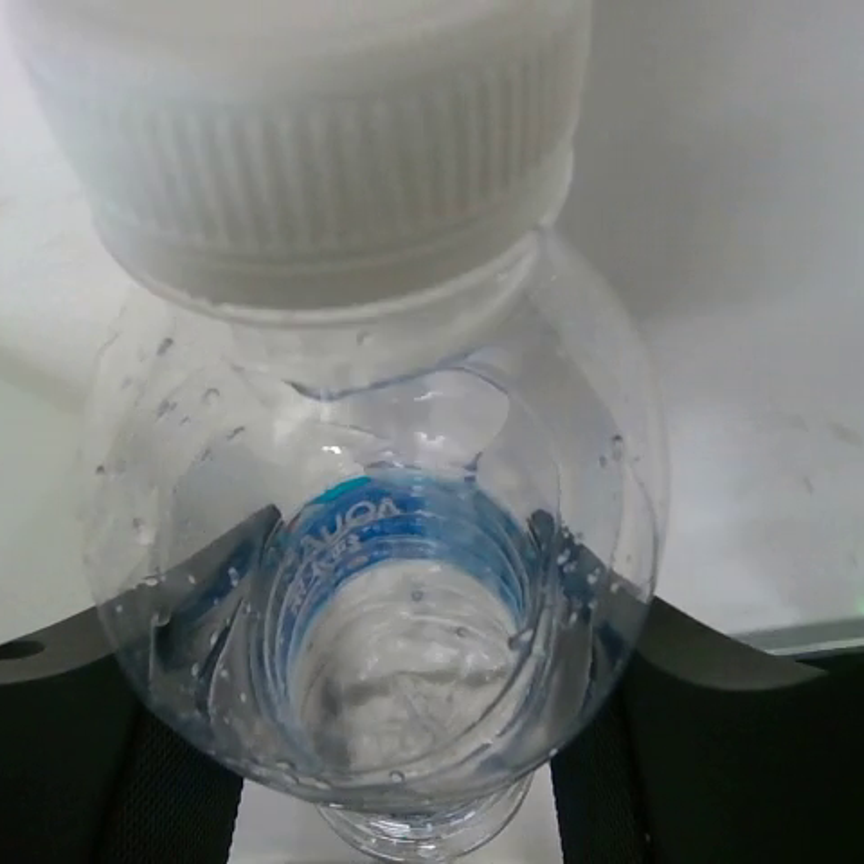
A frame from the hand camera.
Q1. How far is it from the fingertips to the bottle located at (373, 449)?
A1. 4.5 cm.

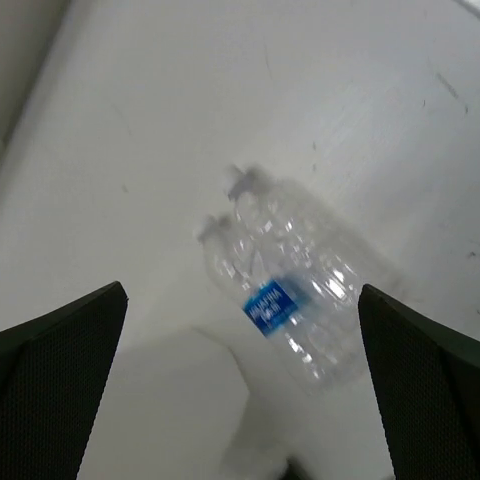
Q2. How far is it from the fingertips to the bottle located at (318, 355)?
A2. 32.0 cm.

